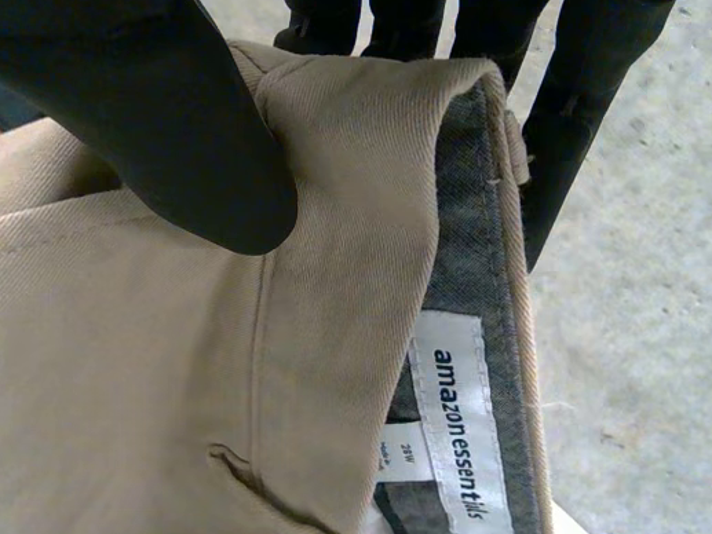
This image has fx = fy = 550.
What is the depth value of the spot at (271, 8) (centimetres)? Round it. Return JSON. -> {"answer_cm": 80}
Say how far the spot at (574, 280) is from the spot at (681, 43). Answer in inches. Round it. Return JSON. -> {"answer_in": 11}
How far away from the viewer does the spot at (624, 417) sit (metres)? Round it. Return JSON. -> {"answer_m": 0.64}
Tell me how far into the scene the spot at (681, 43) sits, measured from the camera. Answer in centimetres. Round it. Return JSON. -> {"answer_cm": 58}
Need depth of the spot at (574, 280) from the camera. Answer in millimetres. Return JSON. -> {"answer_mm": 653}
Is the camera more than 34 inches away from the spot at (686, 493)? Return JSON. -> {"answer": false}
